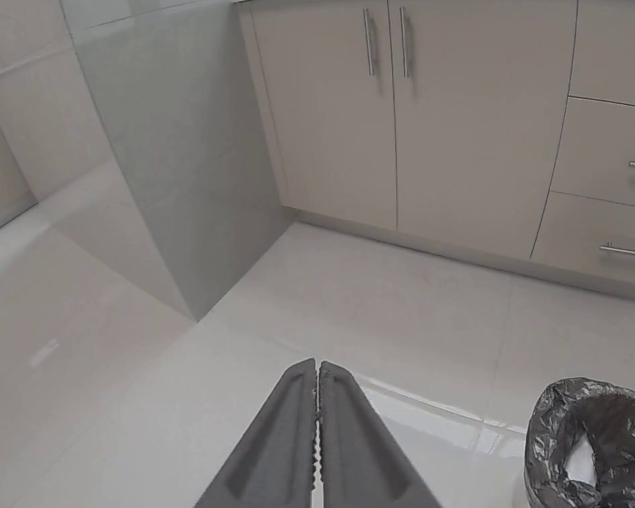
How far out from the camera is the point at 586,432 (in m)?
0.481

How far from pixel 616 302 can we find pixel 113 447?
1345mm

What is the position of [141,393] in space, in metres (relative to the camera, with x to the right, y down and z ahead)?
(-0.444, 0.374, 0.827)

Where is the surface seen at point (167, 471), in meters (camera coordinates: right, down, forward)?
(-0.319, 0.488, 0.680)

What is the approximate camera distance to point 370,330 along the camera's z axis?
91.0 centimetres

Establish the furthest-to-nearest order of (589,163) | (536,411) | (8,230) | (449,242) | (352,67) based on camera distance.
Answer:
1. (8,230)
2. (449,242)
3. (352,67)
4. (589,163)
5. (536,411)

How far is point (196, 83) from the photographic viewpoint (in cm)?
73.2

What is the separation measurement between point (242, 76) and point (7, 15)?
64.9 cm

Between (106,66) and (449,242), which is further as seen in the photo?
(449,242)

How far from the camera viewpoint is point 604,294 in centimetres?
83.5

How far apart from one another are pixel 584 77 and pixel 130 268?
1265 millimetres

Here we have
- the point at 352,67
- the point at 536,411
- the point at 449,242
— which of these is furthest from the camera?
the point at 449,242

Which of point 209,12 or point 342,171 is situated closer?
point 209,12

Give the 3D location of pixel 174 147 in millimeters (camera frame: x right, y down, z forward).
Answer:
(-335, -242, 745)

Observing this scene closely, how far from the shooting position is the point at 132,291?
3.642 feet

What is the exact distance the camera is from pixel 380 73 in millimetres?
707

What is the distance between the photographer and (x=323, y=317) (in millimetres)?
958

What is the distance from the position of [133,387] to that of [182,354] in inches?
6.17

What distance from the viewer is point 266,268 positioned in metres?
1.131

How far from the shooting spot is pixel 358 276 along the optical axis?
1.054m

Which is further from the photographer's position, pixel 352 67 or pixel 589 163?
pixel 352 67

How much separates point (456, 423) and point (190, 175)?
0.834m

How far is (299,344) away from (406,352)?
10.56 inches
